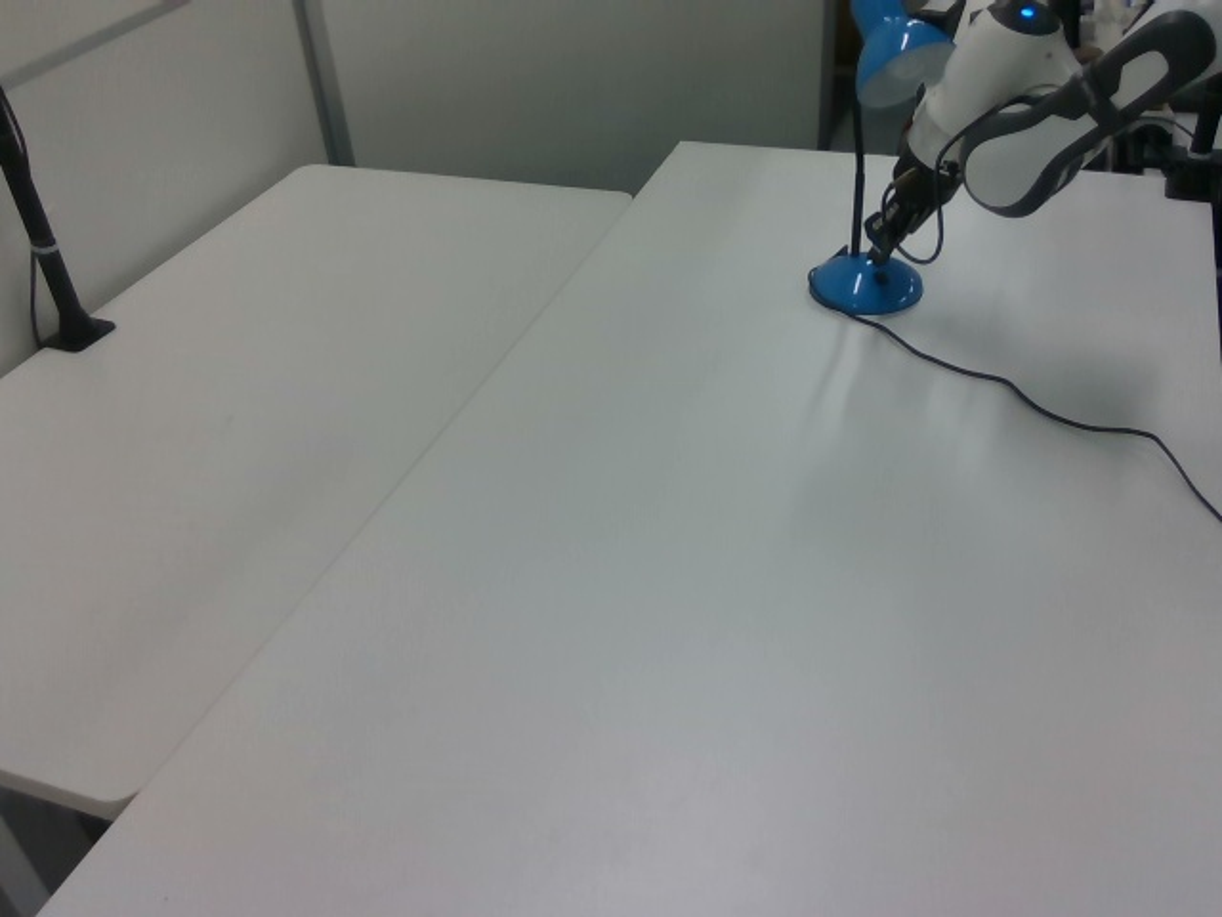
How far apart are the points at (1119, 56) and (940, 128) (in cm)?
23.8
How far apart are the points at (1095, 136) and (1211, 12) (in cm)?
13.0
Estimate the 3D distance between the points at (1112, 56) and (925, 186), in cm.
29.4
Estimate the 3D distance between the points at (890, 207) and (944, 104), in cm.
14.7
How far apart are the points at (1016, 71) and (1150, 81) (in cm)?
17.0
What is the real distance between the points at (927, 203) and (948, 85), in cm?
14.5
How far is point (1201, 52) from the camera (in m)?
0.96
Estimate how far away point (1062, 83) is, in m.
1.13
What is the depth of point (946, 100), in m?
1.20
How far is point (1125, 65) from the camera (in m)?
0.99
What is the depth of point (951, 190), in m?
1.29
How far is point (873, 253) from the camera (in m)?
1.41
